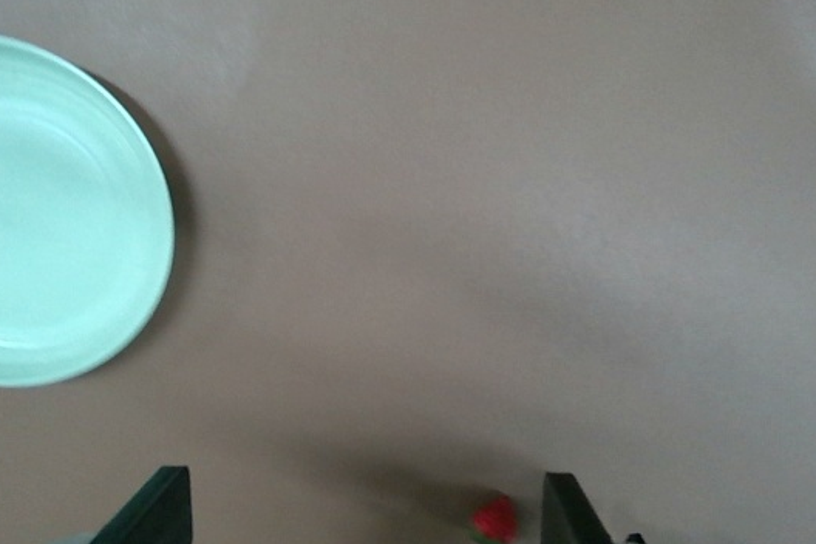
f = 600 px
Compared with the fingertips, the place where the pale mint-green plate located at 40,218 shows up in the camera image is higher.
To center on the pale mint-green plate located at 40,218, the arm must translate left.
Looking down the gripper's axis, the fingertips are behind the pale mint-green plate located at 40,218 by 20.0 cm.
